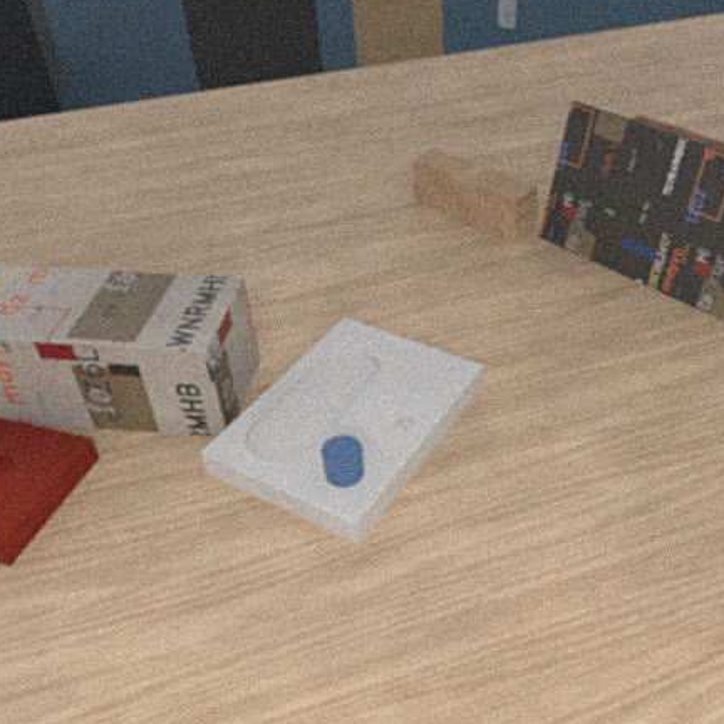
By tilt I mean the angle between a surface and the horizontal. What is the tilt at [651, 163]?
74°
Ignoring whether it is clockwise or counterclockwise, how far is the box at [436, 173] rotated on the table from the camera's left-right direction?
45°
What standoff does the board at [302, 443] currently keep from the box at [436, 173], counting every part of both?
14.8 cm
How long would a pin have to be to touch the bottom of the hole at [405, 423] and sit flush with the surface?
0.3 cm
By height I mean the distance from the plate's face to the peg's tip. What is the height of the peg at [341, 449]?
1.6 cm
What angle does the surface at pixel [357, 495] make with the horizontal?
1°
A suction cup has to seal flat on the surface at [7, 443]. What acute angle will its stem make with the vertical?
0°
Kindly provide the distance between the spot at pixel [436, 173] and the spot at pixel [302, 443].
26.9 cm
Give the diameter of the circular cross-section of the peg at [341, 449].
2.0 cm
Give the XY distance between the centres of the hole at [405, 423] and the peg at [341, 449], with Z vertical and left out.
4.6 cm
